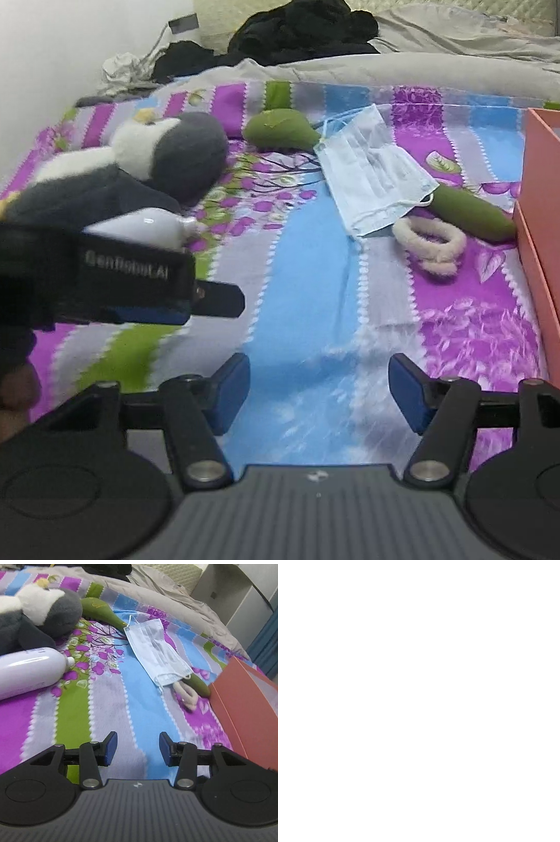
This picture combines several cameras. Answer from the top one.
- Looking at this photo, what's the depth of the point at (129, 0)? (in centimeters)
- Approximately 159.7 cm.
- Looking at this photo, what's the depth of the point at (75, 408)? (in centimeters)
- Approximately 7.5 cm.
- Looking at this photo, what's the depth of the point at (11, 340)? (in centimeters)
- Approximately 12.0 cm.
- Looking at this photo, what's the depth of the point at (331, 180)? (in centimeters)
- Approximately 40.7 cm.
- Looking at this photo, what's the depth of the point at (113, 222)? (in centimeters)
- Approximately 34.9 cm.
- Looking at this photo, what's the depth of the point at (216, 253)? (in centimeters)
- Approximately 35.3 cm.
